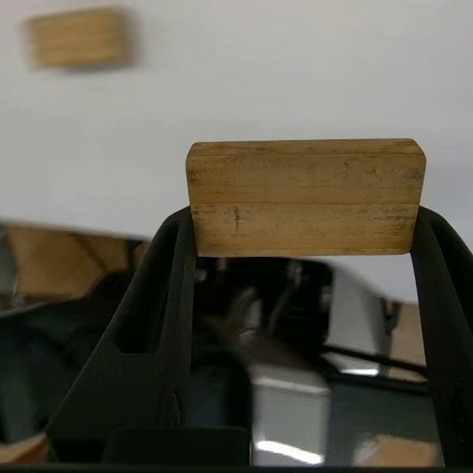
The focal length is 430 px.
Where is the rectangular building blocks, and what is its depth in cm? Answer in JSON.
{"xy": [305, 196], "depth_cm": 12.5}
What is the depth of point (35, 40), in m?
0.27
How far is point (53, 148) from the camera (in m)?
0.31
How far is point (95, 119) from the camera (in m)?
0.30
